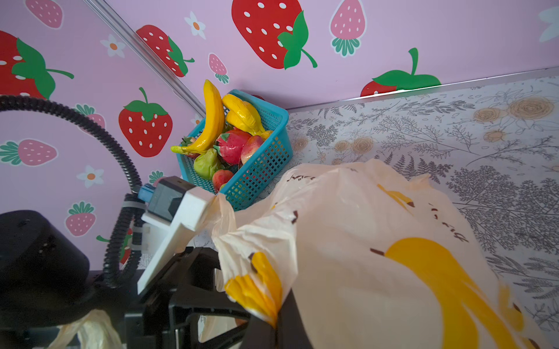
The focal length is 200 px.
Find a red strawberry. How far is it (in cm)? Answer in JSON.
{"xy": [144, 120], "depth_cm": 70.8}
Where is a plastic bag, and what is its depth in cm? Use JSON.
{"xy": [97, 336], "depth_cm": 15.9}
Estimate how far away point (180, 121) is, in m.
0.802
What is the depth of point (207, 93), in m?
0.518
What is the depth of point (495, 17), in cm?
28.0
